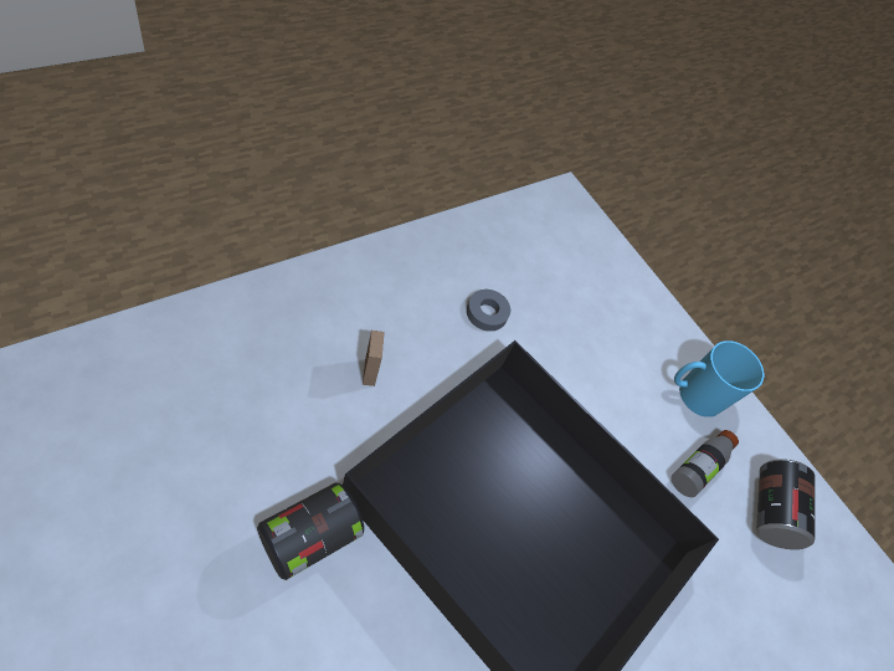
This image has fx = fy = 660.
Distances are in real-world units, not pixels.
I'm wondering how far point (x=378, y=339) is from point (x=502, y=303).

10 inches

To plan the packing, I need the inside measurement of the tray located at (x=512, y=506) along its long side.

15 inches

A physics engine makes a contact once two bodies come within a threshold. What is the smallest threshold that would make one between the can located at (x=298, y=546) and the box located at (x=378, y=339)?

7 inches

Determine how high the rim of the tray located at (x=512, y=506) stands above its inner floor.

3 inches

